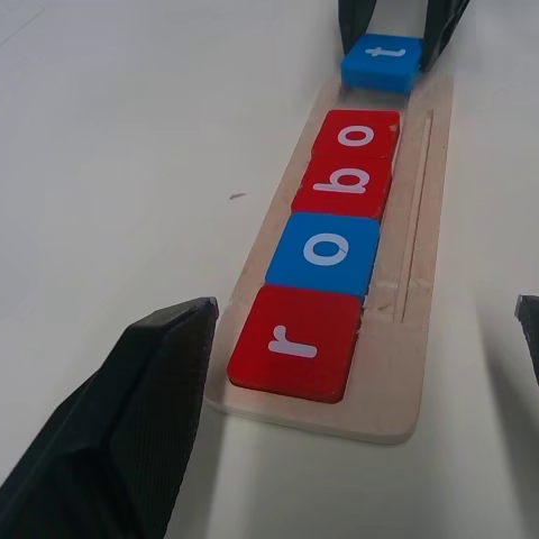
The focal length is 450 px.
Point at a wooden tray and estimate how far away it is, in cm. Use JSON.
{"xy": [378, 409], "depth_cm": 10.5}
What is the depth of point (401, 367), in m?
0.110
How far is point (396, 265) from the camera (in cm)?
13.1
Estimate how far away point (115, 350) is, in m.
0.073
